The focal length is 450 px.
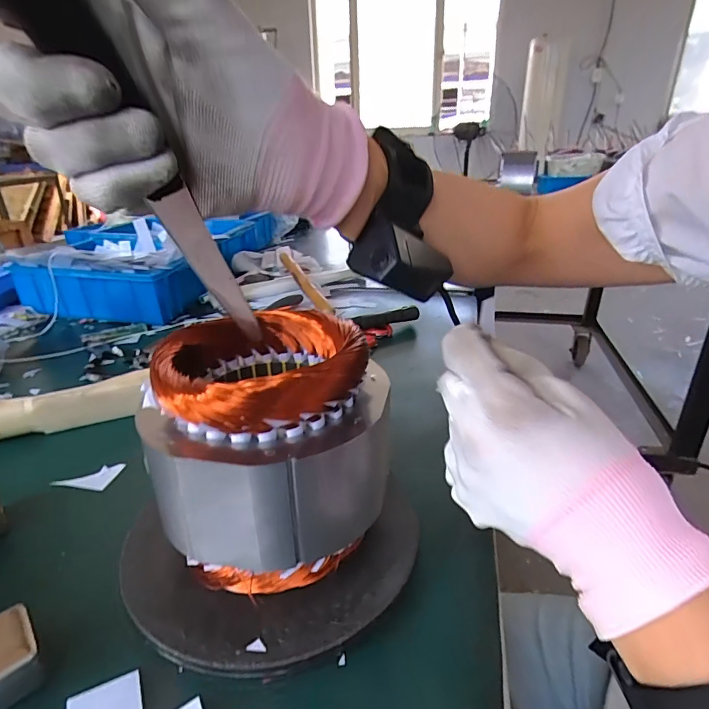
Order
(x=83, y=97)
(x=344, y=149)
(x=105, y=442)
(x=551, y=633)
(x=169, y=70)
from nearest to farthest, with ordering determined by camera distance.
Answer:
(x=83, y=97) → (x=169, y=70) → (x=344, y=149) → (x=551, y=633) → (x=105, y=442)

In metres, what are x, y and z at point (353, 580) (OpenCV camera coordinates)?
(-0.001, 0.139, 0.277)

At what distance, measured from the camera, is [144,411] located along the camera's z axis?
0.813ft

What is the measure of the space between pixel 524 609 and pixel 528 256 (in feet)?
1.077

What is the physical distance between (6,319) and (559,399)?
2.623 ft

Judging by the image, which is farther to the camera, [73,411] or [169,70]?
[73,411]

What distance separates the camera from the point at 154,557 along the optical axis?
29.6 cm

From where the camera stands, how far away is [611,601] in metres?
0.177

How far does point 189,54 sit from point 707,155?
0.887 ft

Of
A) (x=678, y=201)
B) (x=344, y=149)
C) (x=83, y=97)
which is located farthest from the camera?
(x=678, y=201)

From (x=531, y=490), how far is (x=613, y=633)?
6.1 centimetres

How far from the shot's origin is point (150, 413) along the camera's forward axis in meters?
0.248

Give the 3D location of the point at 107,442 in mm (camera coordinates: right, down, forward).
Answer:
(-250, 89, 458)

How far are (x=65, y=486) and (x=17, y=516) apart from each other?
0.037 m

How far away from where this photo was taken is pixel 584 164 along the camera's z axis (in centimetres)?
142.9

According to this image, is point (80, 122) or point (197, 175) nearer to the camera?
point (80, 122)

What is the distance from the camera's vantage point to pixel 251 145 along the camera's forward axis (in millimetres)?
194

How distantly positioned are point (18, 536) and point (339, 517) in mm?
242

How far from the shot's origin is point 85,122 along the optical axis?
158 mm

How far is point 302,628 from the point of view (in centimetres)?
25.0

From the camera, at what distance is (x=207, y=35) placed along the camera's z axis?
16.2cm

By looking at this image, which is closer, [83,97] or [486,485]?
[83,97]

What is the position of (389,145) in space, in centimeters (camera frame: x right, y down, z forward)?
(2.0, -12.0, 26.1)
